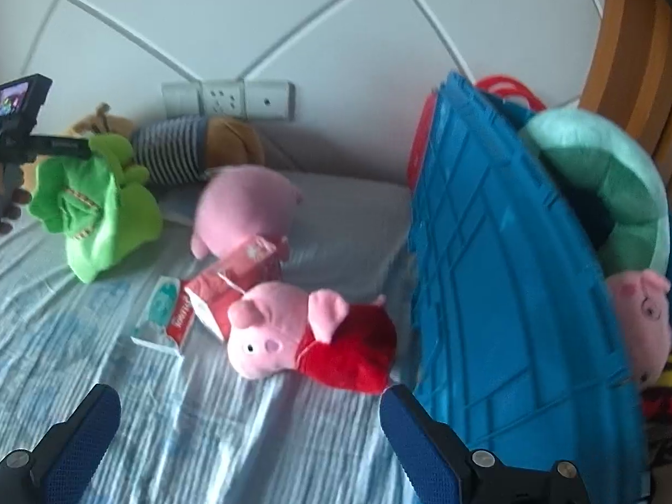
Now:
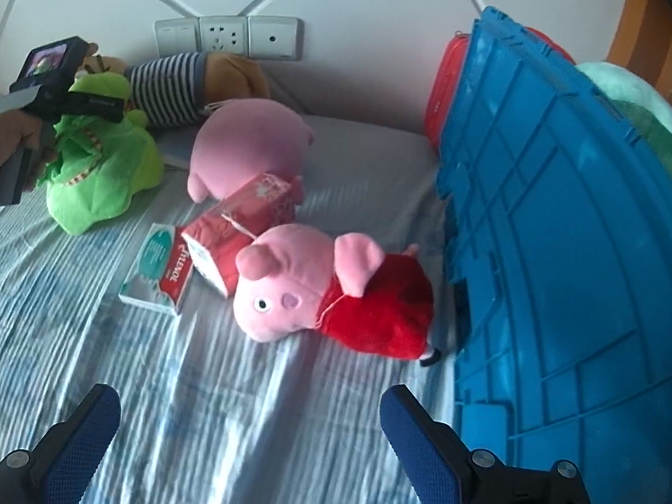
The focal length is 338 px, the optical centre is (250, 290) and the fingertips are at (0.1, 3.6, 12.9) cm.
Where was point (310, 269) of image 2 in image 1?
[289, 321]
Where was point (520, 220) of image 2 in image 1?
[458, 274]
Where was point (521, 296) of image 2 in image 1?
[456, 339]
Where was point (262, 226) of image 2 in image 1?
[251, 282]
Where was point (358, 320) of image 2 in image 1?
[329, 361]
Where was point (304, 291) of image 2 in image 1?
[283, 338]
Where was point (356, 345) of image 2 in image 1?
[329, 382]
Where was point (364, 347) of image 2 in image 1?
[336, 384]
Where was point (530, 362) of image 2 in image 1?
[459, 393]
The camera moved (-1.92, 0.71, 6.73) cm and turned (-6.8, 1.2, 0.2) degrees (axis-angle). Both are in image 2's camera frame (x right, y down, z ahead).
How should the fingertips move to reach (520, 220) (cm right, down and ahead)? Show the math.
Match in image 1: (458, 274)
Lens distortion: too large to triangulate
Depth by eye ≈ 17.3 cm
Right of the camera ≈ 18.5 cm
Down from the camera ≈ -4.8 cm
Offset = (right, down, depth) − fingertips = (18.5, -4.8, 17.3) − (0.1, 3.6, 12.9) = (18.4, -8.4, 4.4) cm
Between the fingers? no
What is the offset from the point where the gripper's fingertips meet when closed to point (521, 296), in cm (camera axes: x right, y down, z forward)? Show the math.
Match in image 1: (456, 339)
Lens distortion: too large to triangulate
Depth by eye ≈ 16.6 cm
Right of the camera ≈ 17.4 cm
Down from the camera ≈ 0.4 cm
Offset = (right, down, depth) − fingertips = (17.4, 0.4, 16.6) − (0.1, 3.6, 12.9) = (17.3, -3.2, 3.7) cm
Between the fingers? no
